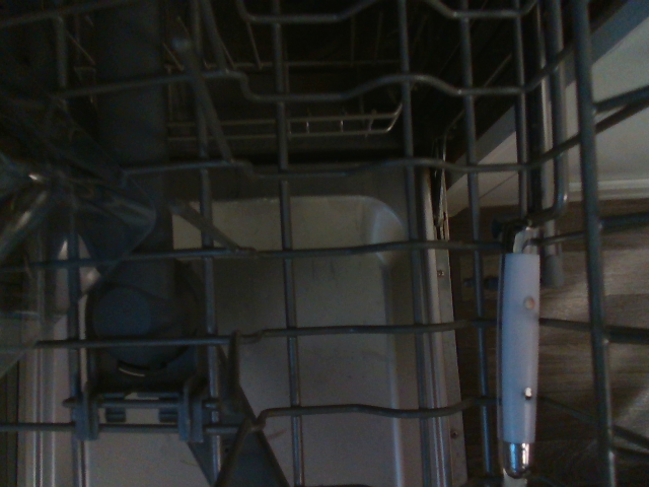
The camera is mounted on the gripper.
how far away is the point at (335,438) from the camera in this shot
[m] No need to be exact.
0.47 m.
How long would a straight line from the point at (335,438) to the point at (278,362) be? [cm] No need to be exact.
7 cm.
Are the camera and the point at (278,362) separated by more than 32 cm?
Yes.
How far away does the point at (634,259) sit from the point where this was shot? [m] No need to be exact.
1.08 m.
